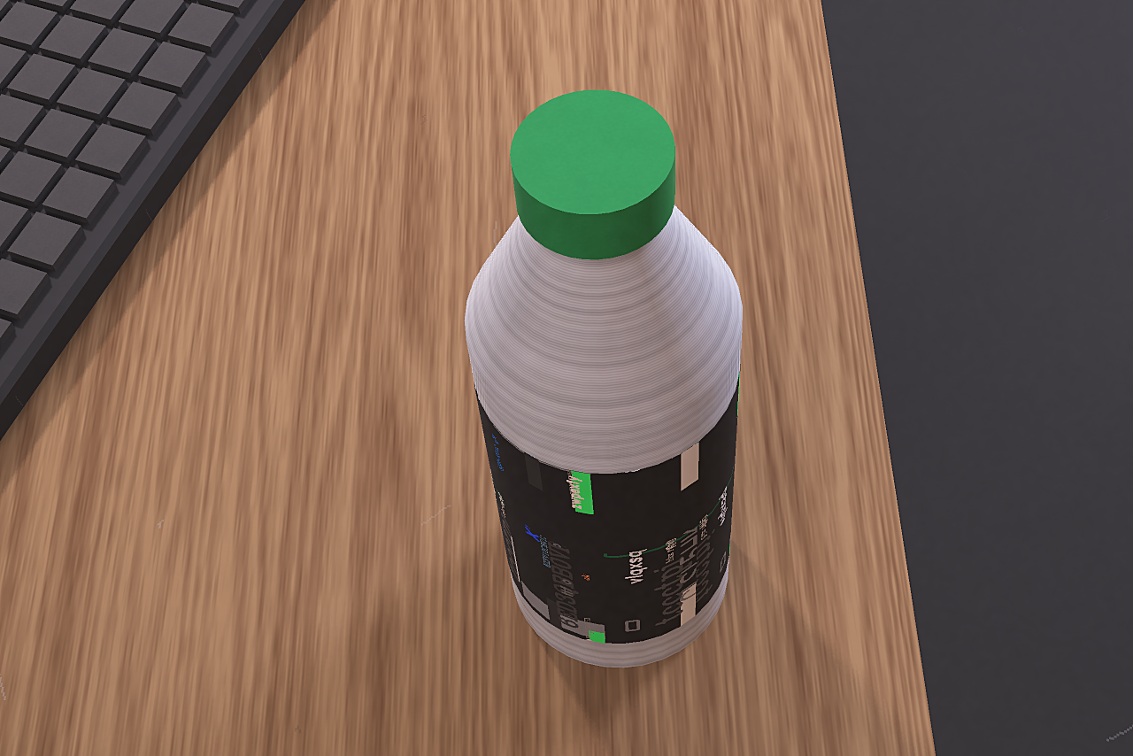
<question>How much farther from the camera is pixel column 46, row 718 than the bottle at column 608, row 386 in cm?</question>
<answer>around 10.2 cm</answer>
<question>For my depth test, please say which of pixel column 381, row 252 and pixel column 675, row 424 is the farther object.</question>
<answer>pixel column 381, row 252</answer>
<question>What's the depth to pixel column 633, row 615 in cm?</question>
<answer>around 38.9 cm</answer>
<question>Distance between the bottle at column 608, row 386 and pixel column 422, row 593 please
[cm]</question>
<answer>around 13.7 cm</answer>
<question>How far from the camera would you say pixel column 422, row 593 is in cm?</question>
<answer>around 42.9 cm</answer>
<question>How far away from the viewer does pixel column 712, row 509 sit in cm?</question>
<answer>around 36.7 cm</answer>
<question>I'd like the distance from the camera to pixel column 716, row 259. [cm]</question>
<answer>around 32.9 cm</answer>
<question>I'd like to know the distance between pixel column 675, row 424 and pixel column 381, row 252. [cm]</question>
<answer>around 19.4 cm</answer>
